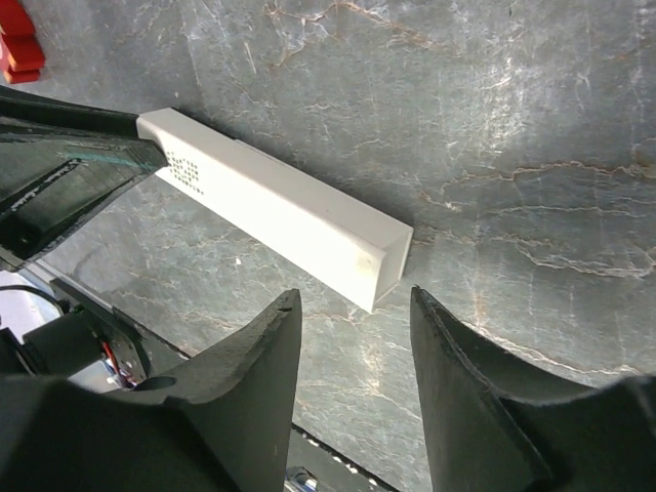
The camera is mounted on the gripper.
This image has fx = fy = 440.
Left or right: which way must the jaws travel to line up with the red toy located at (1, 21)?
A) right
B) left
B

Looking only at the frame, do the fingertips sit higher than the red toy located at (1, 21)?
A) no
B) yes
A

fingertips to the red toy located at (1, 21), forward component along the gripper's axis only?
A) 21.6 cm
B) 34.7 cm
A

